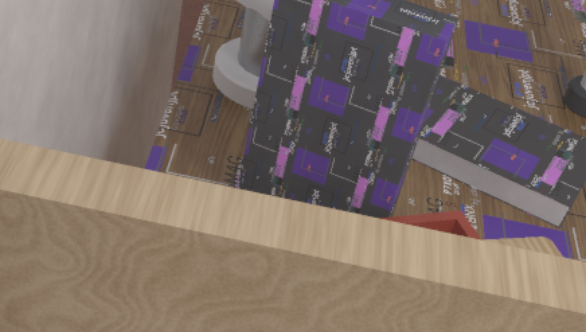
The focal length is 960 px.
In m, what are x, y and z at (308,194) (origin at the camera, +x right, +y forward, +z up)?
(0.017, 1.067, -0.031)

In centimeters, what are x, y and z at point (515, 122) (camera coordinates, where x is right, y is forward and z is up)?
(29.4, 129.3, 5.7)

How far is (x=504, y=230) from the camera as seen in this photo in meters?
1.17

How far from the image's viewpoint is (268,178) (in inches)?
42.33

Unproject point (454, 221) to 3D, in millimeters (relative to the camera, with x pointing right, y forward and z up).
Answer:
(173, 1043, -59)

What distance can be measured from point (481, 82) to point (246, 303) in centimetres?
122.2

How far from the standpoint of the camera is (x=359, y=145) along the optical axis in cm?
100.8

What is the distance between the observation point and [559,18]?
1645 mm

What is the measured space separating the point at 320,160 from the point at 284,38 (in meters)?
0.14

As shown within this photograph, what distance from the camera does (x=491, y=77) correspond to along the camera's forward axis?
1.45 m

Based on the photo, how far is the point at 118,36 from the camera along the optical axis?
1.19m

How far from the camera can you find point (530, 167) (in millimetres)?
1218

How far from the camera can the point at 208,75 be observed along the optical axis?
1311 mm

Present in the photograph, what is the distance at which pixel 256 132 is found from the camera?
1047mm
